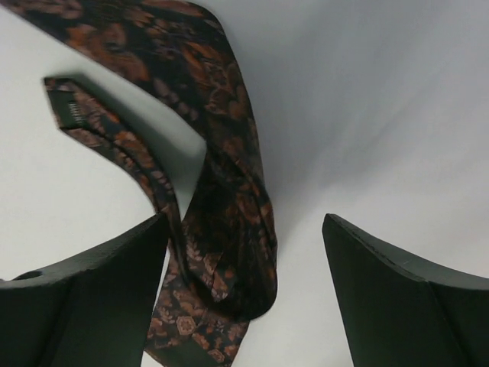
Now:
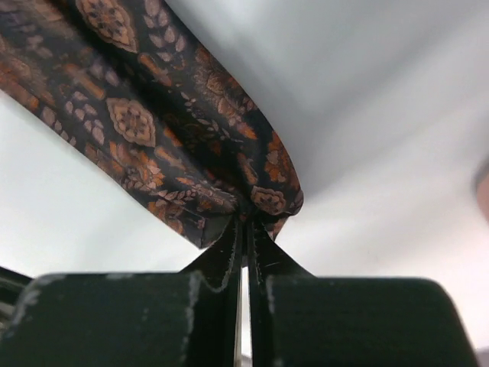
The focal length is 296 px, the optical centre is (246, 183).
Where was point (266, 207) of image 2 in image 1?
moved
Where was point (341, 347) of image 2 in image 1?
on the gripper
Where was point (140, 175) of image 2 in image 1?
out of view
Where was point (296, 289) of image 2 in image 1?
on the gripper
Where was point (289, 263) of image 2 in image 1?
on the gripper
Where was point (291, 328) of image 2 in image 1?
on the gripper
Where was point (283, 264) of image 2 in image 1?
on the gripper
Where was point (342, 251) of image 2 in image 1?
out of view
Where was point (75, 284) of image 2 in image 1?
on the gripper
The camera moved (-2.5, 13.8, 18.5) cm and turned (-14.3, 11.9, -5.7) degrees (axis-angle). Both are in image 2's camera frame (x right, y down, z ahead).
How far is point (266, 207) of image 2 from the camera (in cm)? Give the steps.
In image 1: it moved, so can't triangulate
Depth by eye ≈ 14.0 cm
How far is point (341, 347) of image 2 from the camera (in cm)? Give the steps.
In image 1: it moves with the camera, so can't triangulate
Depth by eye ≈ 2.8 cm
